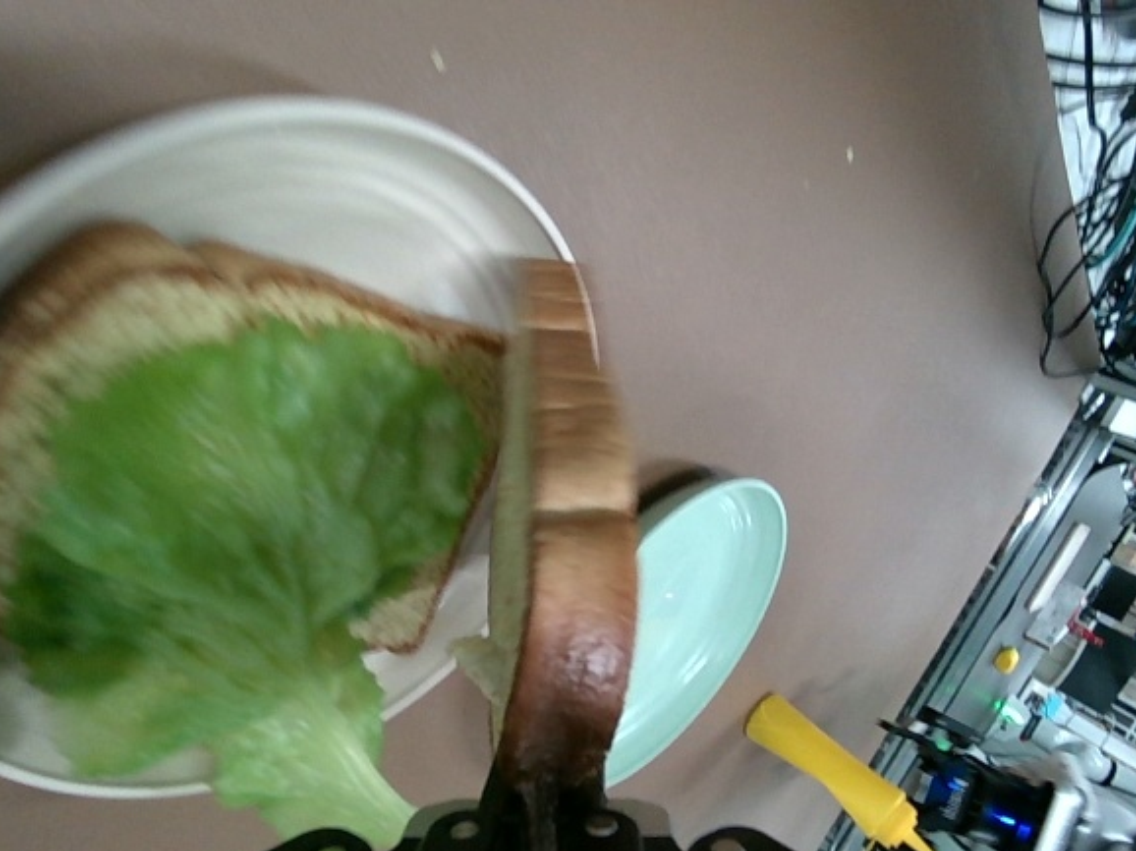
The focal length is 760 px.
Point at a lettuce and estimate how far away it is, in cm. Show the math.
Location: (262, 482)
Edges: (36, 522), (386, 594)
Size in pixels = √((386 - 36)² + (594 - 522)²) = 357 px
Real size ≈ 8.8 cm
Distance from the camera = focal length · real size / size in pixels = 760 · 8.8 / 357 = 18.7 cm
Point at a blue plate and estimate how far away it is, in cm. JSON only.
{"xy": [716, 535], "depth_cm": 44.1}
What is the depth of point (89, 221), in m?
0.152
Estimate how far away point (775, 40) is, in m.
0.295
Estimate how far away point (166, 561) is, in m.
0.179
